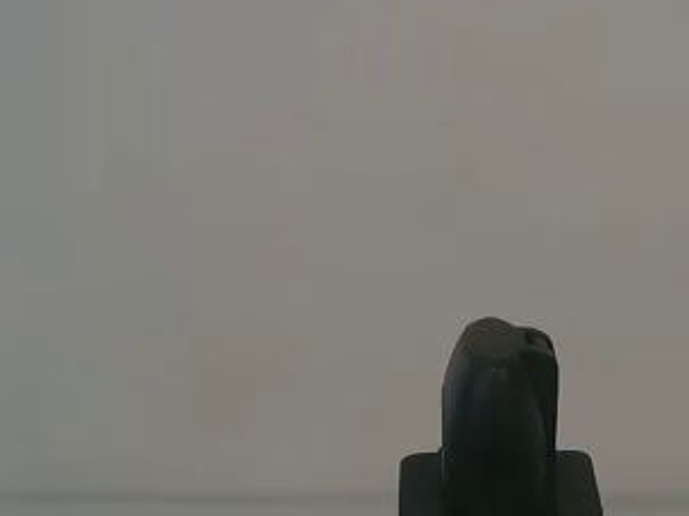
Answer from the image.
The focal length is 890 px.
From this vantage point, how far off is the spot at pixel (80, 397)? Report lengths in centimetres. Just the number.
75.0
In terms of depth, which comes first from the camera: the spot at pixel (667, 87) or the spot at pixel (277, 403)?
spot at pixel (667, 87)
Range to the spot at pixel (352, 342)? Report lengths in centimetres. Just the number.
66.8
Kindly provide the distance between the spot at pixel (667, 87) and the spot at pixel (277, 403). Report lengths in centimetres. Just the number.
37.3
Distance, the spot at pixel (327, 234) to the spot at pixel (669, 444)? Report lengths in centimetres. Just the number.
28.8
